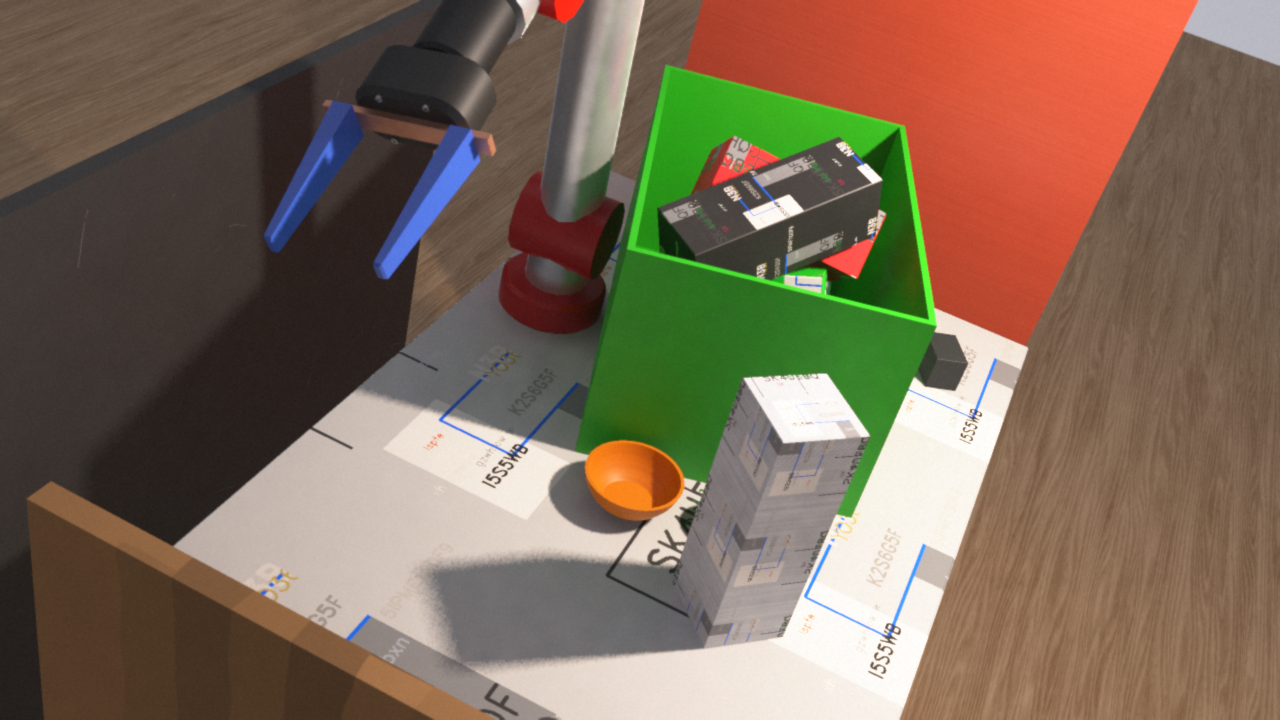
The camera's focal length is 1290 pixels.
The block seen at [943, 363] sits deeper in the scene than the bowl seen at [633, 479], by twenty-one centimetres.
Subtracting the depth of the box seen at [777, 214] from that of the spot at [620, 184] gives forty-eight centimetres.
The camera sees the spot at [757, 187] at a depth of one hundred twelve centimetres.
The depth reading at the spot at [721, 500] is ninety-seven centimetres.
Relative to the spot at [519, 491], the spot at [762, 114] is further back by twenty-five centimetres.
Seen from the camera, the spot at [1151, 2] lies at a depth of one hundred forty-eight centimetres.
